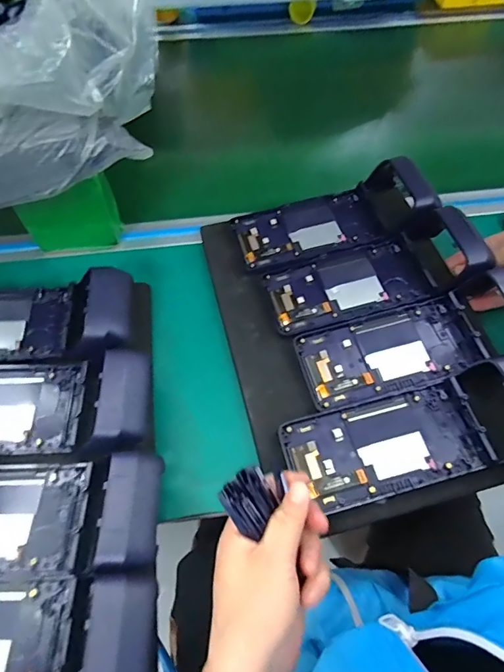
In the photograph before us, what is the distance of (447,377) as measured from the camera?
1.279 ft

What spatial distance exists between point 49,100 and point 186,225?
214 millimetres

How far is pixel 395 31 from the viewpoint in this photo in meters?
0.780

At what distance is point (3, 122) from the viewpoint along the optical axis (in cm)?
31.8

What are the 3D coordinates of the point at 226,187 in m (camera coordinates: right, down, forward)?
(-0.067, -0.386, 1.099)

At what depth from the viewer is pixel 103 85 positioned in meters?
0.339

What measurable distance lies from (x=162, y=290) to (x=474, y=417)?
33.2cm

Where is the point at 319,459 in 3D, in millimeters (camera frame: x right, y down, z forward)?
(57, 104, 358)

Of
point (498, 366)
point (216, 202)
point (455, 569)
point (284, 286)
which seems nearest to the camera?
point (498, 366)

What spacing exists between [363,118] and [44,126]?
2.512ft

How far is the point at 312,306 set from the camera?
434mm

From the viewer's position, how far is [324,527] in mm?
292

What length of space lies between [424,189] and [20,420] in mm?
451

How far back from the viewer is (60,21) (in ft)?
0.940

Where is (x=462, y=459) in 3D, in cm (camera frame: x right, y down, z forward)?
(17.9, 10.5, 36.1)

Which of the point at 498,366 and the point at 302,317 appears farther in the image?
the point at 302,317

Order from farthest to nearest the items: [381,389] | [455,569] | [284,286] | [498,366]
[455,569] → [284,286] → [381,389] → [498,366]

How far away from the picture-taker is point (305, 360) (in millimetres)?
405

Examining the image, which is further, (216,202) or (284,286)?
(216,202)

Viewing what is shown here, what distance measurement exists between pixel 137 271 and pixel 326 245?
21.5 cm

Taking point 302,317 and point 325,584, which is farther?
point 302,317

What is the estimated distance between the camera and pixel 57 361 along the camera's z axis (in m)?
0.398

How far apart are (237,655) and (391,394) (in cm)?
23.8
